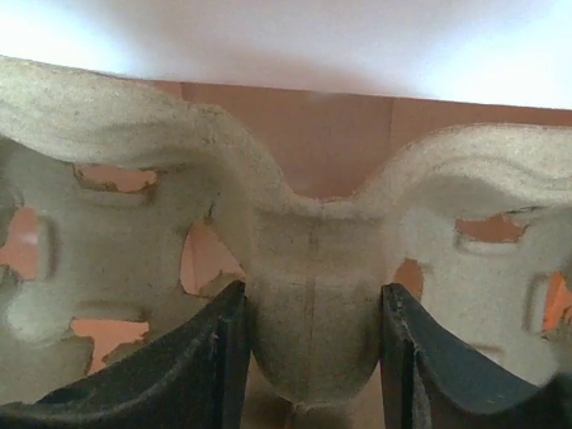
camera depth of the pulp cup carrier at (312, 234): 5.1 in.
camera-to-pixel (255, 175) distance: 5.0 in.
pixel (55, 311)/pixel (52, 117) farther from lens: Pixel (55, 311).
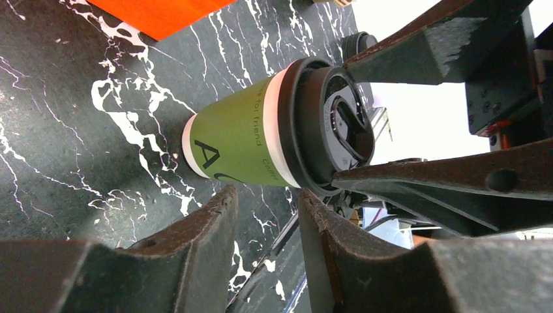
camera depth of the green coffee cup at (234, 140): 7.0 in.
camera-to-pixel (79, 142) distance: 6.8 in.
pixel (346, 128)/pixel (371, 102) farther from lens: Pixel (371, 102).
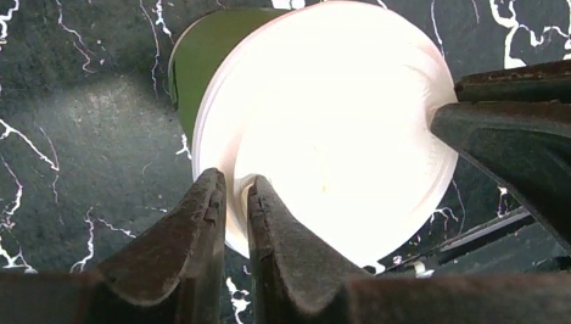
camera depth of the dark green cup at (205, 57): 8.2 in.
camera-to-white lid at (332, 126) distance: 6.0 in.
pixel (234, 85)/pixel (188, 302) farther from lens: Pixel (234, 85).
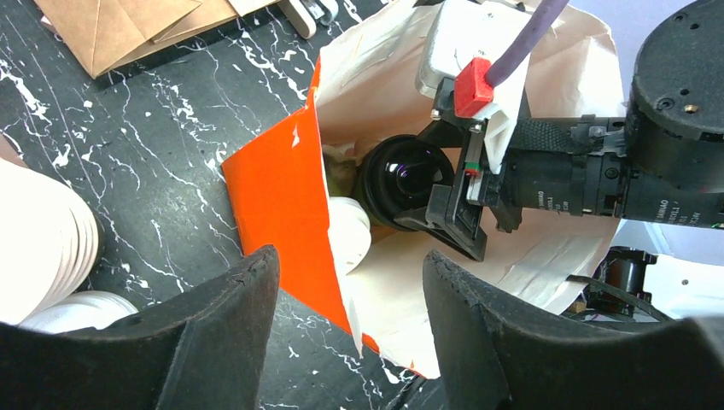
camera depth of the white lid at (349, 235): 12.2 in.
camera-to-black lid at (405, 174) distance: 12.7 in.
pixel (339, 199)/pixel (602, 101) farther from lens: Pixel (339, 199).
